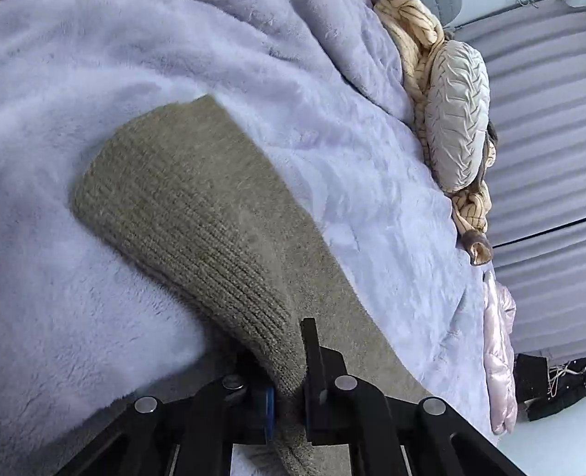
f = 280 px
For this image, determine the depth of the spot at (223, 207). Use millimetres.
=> It's roughly 81 millimetres from the lens.
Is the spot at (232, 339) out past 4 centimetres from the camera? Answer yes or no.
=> yes
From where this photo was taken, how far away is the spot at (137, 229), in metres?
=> Roughly 0.070 metres from the viewpoint.
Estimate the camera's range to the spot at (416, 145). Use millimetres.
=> About 523 millimetres.
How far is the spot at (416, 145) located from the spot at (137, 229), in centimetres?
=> I get 57.5 centimetres.
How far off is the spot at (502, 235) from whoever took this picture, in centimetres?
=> Depth: 145.3 centimetres.
